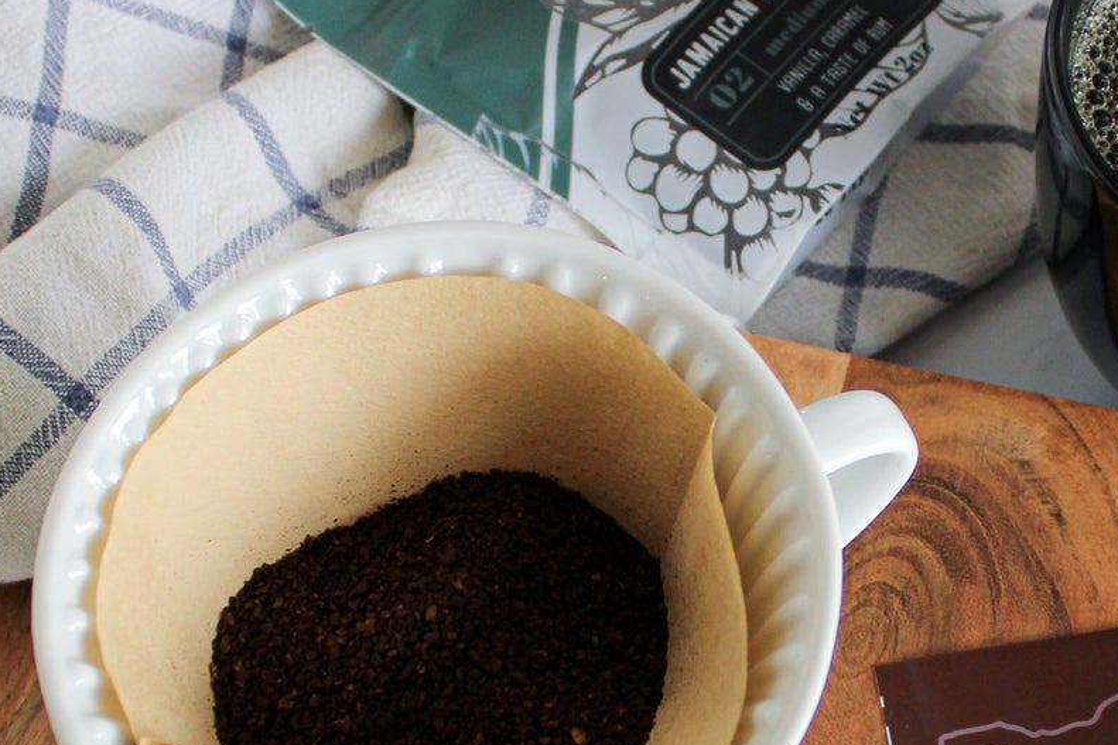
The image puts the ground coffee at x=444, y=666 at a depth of 42.7cm.
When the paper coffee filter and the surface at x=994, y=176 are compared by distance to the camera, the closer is the paper coffee filter.
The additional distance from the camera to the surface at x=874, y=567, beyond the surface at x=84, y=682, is 11.0cm.
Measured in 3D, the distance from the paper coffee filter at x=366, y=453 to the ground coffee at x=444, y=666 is 3.8cm.
